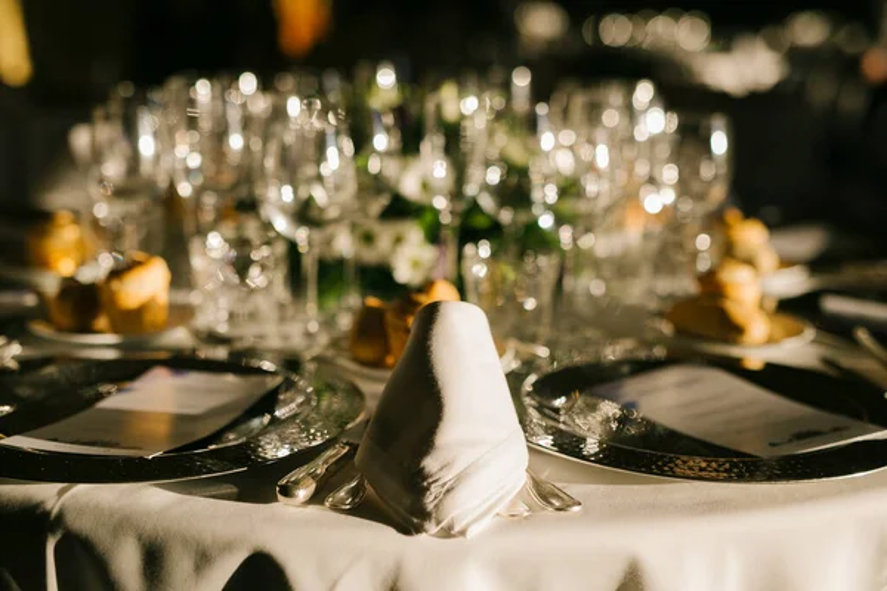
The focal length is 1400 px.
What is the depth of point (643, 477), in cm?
97.8
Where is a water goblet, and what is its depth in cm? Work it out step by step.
Pixel: (309, 191)
Opposite edges: (309, 342), (312, 99)
Apparent size = √((312 - 309)² + (342 - 99)²) = 243 px
Physical size ≈ 22.1 cm
Depth = focal length × physical size / apparent size = 1400 × 22.1 / 243 = 127.3 cm
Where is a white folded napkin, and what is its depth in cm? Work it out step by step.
Pixel: (445, 429)
Opposite edges: (439, 532), (454, 302)
Apparent size = √((454 - 439)² + (532 - 302)²) = 230 px
Physical size ≈ 15.6 cm
Depth = focal length × physical size / apparent size = 1400 × 15.6 / 230 = 95.0 cm
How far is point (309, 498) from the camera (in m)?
0.942
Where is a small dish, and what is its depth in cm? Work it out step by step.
Pixel: (111, 337)
Opposite edges: (34, 336), (189, 321)
Apparent size = √((189 - 34)² + (336 - 321)²) = 156 px
Physical size ≈ 14.2 cm
Depth = focal length × physical size / apparent size = 1400 × 14.2 / 156 = 127.4 cm
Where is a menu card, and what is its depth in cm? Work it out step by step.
Pixel: (731, 412)
Opposite edges: (592, 389), (884, 433)
Apparent size = √((884 - 592)² + (433 - 389)²) = 295 px
Physical size ≈ 22.8 cm
Depth = focal length × physical size / apparent size = 1400 × 22.8 / 295 = 108.2 cm
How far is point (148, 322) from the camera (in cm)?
128.3
